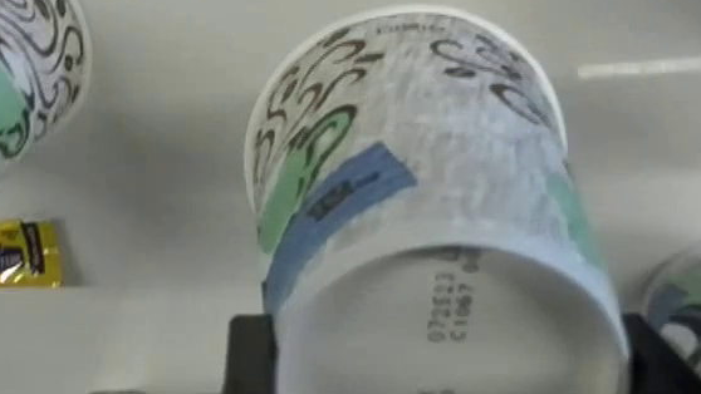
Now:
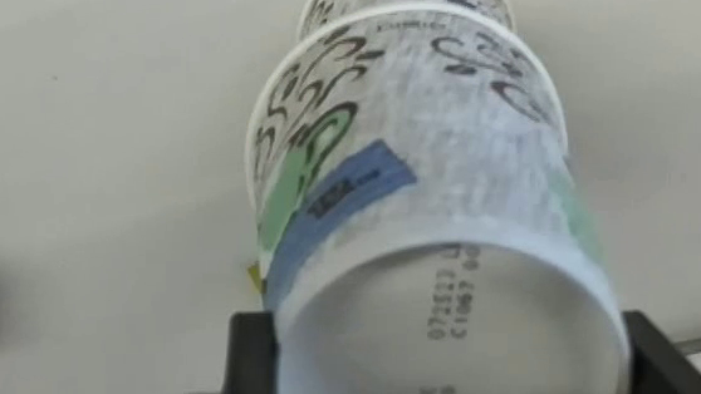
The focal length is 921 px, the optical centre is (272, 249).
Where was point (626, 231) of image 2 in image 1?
[205, 282]
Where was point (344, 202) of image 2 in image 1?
moved
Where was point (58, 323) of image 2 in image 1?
out of view
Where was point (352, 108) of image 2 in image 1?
moved
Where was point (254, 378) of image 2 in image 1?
on the gripper
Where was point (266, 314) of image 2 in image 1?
on the gripper
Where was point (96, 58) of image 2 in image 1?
out of view
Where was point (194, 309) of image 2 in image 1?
out of view
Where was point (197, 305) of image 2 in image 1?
out of view
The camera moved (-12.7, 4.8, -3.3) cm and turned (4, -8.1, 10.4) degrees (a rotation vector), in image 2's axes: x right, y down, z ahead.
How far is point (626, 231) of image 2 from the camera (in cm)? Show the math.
Match in image 1: (205, 282)
Lens distortion: small
Without the rotation = (205, 282) rotated by (-4, 8.1, -10.4) degrees = (348, 346)
Parallax in x = 348 − 626 = -278 px
Pixels from centre = 348 − 272 = 76 px
Depth = (focal length × move right − pixels from centre × move ahead) ÷ parallax = (921 × (-12.7) − 76 × (-3.3)) ÷ (-278) = (-11696.7 − (-250.8)) ÷ (-278) = -11445.9 ÷ (-278) = 41.2 cm
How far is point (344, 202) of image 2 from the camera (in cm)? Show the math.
Match in image 1: it moved, so can't triangulate
Estimated depth ≈ 15.9 cm
